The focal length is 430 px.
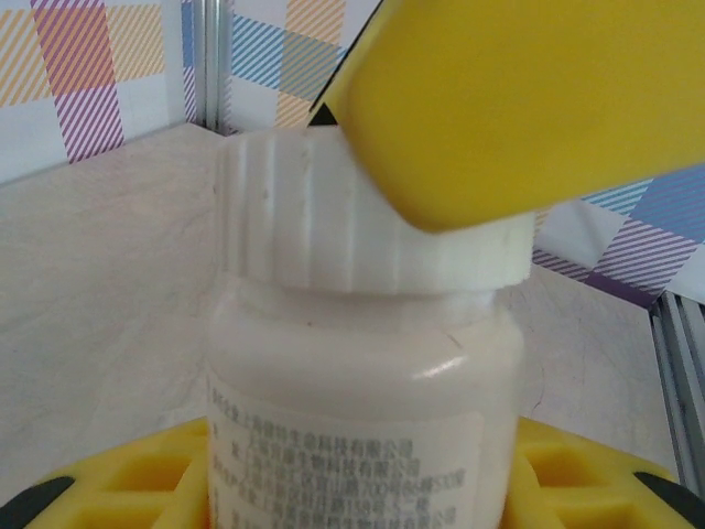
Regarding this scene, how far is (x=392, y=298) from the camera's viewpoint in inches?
1.96

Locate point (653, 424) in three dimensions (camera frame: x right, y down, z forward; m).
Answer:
(0.275, 0.142, 0.383)

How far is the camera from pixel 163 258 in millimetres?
431

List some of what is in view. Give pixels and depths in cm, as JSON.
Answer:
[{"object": "small white pill bottle", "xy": [364, 386], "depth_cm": 4.8}]

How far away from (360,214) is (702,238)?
647 mm

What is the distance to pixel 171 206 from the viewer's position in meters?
0.503

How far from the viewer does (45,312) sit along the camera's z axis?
1.156 feet

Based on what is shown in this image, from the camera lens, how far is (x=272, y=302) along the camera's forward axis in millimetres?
53

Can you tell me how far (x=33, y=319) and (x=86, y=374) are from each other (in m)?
0.076

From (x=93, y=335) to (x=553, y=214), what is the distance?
55.7 centimetres

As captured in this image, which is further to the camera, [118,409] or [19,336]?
[19,336]

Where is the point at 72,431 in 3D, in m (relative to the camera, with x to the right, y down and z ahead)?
(-0.181, 0.109, 0.282)

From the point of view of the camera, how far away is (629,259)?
1.878ft

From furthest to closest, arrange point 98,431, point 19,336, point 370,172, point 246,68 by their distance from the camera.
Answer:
point 246,68
point 19,336
point 98,431
point 370,172

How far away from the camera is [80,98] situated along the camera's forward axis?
524 millimetres

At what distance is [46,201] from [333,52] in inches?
16.22

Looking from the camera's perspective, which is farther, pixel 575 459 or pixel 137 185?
pixel 137 185

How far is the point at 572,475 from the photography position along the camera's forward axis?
0.066 metres
